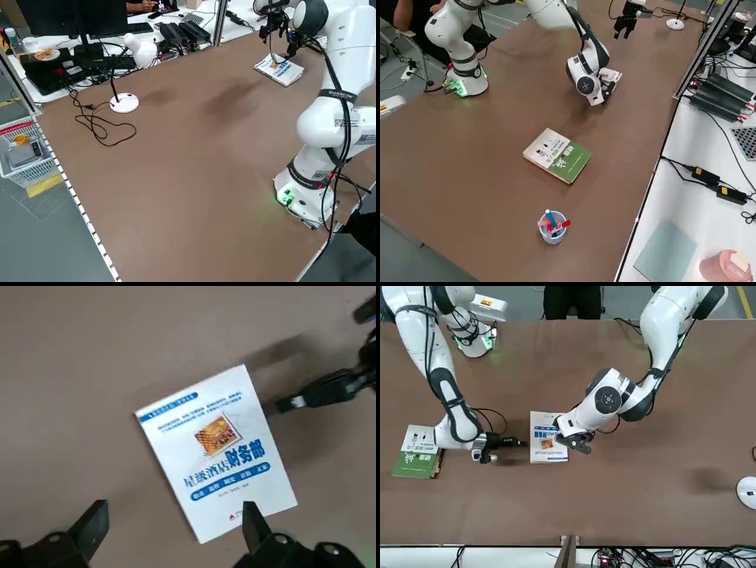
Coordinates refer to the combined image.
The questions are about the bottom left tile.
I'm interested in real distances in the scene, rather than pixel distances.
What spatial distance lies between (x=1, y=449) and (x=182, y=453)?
0.237 meters

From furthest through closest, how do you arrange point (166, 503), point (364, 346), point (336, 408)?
point (336, 408) > point (166, 503) > point (364, 346)

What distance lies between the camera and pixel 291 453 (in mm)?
422

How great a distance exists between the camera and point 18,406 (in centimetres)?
29.6

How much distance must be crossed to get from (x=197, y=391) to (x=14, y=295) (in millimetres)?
261

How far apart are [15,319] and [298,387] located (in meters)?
0.441

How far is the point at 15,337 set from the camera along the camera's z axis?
288mm

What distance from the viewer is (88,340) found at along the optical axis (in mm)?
311

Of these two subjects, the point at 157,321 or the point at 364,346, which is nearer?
the point at 364,346

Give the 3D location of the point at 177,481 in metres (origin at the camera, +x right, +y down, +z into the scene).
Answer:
(-0.017, 0.077, 0.339)

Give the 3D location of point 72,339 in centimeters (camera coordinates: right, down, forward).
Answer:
(-15.7, -12.3, 30.6)

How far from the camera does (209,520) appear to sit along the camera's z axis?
1.162ft

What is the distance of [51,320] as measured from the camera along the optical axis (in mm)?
297

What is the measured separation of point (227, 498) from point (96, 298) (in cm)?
34.6

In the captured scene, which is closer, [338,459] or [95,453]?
[95,453]

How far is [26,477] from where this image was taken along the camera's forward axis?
0.306 meters

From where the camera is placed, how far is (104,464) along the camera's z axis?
1.086 feet
